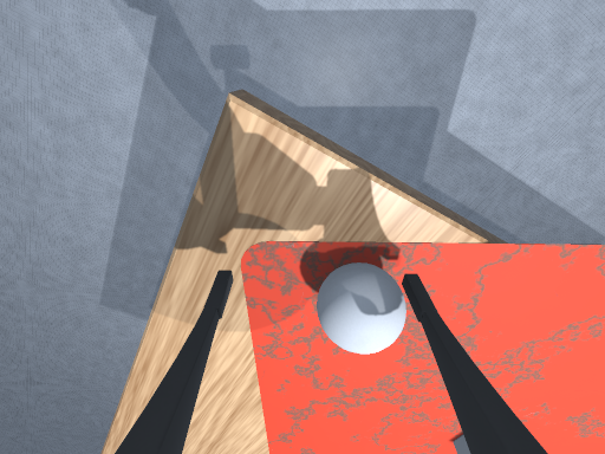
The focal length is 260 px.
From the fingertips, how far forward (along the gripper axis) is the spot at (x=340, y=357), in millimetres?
Looks like 12 mm.
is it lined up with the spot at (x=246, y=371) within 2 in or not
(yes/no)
no
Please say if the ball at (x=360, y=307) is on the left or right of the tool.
Right, that's it.
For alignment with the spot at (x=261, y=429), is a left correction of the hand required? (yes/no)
yes
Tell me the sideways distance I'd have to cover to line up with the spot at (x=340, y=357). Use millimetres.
20 mm to the right to line up with the spot at (x=340, y=357).
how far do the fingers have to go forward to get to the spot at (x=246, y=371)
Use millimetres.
Approximately 13 mm.
